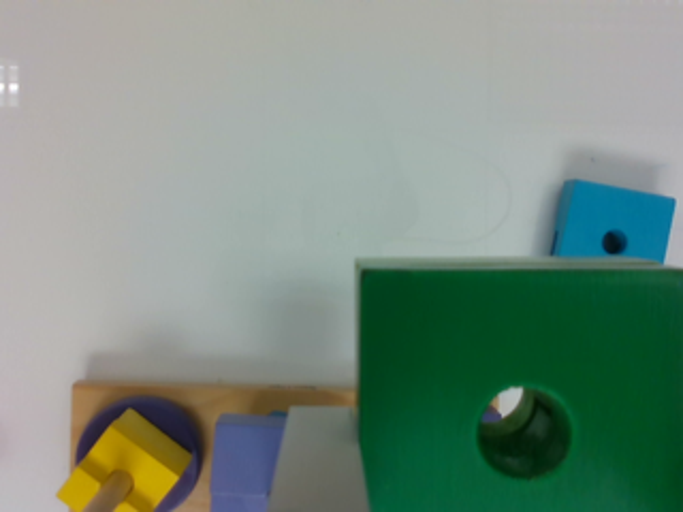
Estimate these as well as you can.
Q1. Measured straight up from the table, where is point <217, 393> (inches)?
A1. 0.6 in.

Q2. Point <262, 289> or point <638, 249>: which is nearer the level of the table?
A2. Point <262, 289>.

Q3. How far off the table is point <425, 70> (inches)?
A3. 0.0 in.

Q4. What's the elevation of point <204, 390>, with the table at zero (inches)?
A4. 0.6 in.

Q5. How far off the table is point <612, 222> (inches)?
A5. 0.9 in.

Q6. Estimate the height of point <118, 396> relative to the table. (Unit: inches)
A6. 0.7 in.

